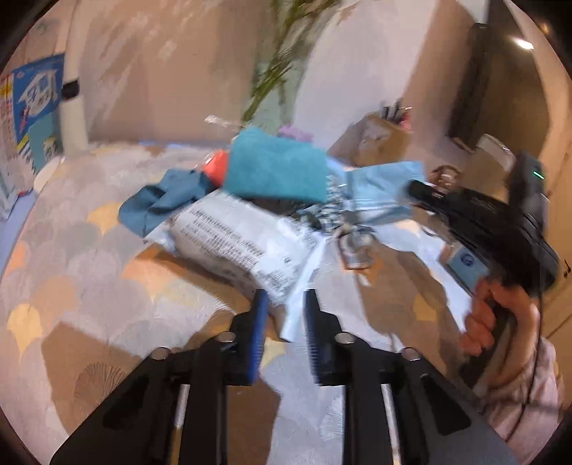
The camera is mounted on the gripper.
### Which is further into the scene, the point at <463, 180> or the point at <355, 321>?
point at <463, 180>

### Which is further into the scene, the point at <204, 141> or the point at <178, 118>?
point at <204, 141>

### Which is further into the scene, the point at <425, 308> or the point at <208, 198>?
point at <425, 308>

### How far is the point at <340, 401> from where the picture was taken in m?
0.116

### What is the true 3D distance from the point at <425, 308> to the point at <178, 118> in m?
0.444

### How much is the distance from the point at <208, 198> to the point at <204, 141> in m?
0.248

